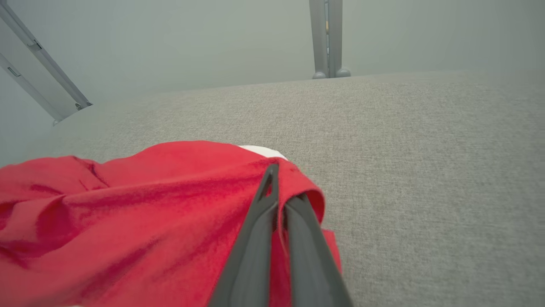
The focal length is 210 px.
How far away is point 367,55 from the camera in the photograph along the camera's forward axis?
0.547m

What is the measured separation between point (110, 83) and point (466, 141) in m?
1.039

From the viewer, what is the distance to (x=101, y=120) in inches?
14.32

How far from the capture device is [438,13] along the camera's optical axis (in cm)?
44.8

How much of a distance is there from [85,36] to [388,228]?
98.0 centimetres

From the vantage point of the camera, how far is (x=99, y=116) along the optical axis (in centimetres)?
38.1

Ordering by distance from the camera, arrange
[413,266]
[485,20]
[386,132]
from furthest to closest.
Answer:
[485,20] > [386,132] > [413,266]

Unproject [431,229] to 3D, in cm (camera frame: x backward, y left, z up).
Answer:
(-12.6, -9.7, -4.7)

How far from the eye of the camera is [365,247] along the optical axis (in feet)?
0.418

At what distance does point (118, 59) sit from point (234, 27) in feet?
1.498

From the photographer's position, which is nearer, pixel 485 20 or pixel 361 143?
pixel 361 143

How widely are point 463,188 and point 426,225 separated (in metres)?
0.042

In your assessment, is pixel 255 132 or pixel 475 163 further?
pixel 255 132

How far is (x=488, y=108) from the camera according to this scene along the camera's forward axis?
0.629 feet

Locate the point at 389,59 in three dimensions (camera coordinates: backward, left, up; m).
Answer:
(-0.540, -0.302, 0.242)

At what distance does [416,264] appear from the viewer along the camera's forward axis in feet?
0.380

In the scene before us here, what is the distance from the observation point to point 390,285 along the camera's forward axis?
11.2 cm

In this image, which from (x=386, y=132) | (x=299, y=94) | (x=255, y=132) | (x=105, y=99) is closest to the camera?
(x=386, y=132)

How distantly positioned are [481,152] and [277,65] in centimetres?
54.0

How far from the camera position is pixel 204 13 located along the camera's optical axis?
1.801ft

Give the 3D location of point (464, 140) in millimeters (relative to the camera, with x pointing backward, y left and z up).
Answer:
(-169, -157, 10)

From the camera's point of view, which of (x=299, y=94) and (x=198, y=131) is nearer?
(x=198, y=131)

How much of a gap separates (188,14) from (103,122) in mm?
386
